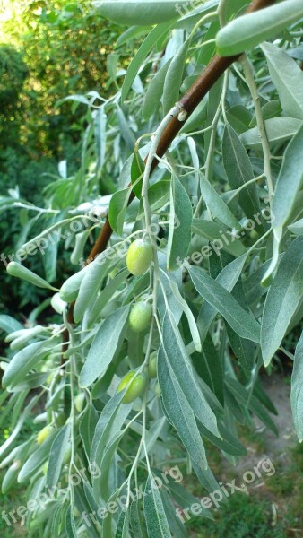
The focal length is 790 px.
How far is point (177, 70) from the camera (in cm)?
35.4
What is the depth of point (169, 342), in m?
0.357
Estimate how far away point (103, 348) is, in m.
0.392
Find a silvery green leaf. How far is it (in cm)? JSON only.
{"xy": [103, 347], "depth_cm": 39.2}
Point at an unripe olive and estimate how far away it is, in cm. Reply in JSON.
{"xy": [139, 256], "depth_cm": 34.6}
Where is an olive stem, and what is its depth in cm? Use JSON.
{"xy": [259, 124], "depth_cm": 35.2}
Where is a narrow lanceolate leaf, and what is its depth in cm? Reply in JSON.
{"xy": [186, 373], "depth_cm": 35.3}
